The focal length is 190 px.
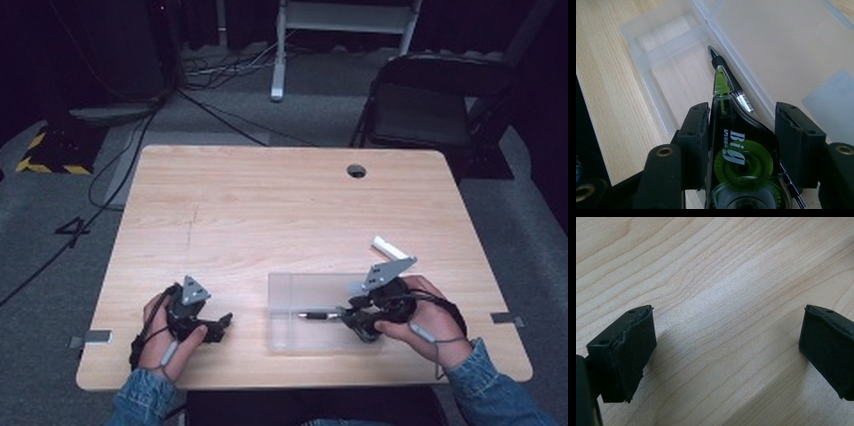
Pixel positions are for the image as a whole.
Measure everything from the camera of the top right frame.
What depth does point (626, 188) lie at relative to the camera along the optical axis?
0.206ft

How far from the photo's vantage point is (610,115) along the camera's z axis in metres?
0.17

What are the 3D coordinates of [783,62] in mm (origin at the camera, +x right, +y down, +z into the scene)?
(61, -37, 169)

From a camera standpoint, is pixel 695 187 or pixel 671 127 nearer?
pixel 695 187

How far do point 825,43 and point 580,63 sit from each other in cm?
23.6

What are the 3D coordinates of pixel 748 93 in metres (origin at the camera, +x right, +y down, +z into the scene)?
(0.029, -0.009, 0.165)

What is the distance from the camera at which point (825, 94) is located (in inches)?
6.11

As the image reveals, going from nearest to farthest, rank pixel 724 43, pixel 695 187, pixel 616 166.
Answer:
pixel 695 187, pixel 616 166, pixel 724 43

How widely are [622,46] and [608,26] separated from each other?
0.112 feet

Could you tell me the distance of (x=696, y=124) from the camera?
0.256 feet

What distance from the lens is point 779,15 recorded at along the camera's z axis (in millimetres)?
186

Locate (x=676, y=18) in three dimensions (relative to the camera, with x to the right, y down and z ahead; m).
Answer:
(-0.041, -0.090, 0.204)

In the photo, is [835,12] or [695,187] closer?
[695,187]

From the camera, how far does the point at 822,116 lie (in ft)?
0.49

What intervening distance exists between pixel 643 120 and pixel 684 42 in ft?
0.27

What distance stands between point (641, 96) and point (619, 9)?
111 millimetres

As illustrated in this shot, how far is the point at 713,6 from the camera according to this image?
20.2cm

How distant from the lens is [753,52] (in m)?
0.18

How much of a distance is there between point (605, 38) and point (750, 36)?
14.8 centimetres

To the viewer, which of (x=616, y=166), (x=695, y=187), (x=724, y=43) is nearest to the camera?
(x=695, y=187)

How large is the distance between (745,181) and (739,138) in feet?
0.06

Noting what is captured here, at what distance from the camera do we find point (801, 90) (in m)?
0.16

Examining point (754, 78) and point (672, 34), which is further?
point (672, 34)
